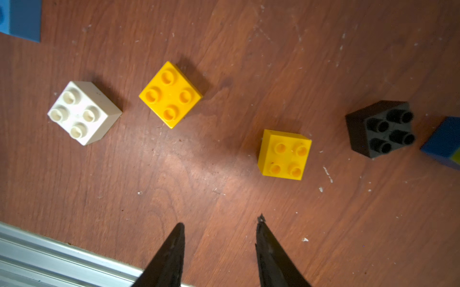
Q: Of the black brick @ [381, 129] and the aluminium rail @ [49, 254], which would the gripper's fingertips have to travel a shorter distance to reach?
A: black brick
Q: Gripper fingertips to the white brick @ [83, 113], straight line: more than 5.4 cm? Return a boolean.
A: true
